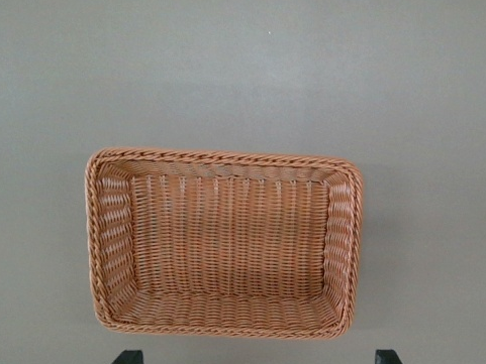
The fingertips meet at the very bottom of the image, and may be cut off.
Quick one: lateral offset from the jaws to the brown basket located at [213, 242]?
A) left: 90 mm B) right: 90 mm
A

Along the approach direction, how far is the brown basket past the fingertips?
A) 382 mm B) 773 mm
A

